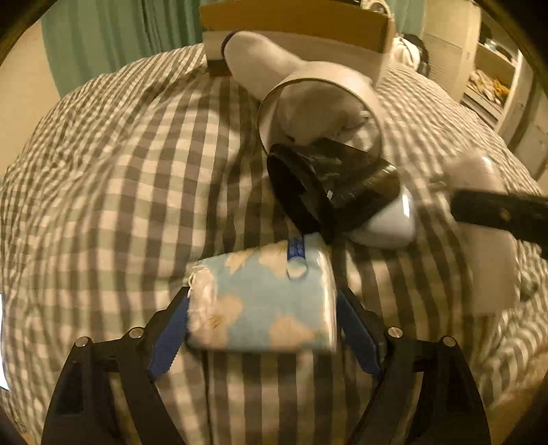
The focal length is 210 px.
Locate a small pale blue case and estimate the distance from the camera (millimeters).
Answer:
(390,219), 104 millimeters

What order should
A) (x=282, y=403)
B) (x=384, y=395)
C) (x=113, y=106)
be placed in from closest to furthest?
(x=384, y=395) < (x=282, y=403) < (x=113, y=106)

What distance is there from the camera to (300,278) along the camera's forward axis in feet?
0.297

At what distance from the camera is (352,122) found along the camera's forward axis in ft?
0.367

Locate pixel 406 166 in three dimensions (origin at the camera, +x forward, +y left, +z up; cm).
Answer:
(13.9, -11.5, 5.6)

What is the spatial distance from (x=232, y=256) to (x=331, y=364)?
0.076m

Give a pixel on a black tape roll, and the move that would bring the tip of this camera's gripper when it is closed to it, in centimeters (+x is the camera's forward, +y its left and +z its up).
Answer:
(325,192), offset (-4.6, -2.5, 5.3)

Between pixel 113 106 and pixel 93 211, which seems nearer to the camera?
pixel 93 211

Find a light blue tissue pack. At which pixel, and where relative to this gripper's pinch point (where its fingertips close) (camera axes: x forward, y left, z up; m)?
[264, 301], offset (-0.041, 0.000, 0.005)

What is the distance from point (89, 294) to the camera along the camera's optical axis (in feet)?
0.245

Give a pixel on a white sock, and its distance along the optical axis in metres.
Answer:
[260,58], 0.116 metres

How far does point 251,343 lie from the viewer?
84 mm

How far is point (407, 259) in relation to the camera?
108mm

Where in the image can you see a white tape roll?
(319, 113)

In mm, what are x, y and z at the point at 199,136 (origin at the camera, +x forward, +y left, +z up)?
(131, 46, 69)

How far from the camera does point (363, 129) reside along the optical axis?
0.518ft

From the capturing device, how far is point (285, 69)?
0.116 meters

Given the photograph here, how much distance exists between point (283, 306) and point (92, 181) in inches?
5.50

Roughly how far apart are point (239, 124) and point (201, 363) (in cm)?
17.0

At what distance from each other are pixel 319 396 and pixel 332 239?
0.081 m

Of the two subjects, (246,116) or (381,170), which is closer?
(381,170)

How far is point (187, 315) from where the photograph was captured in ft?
0.310
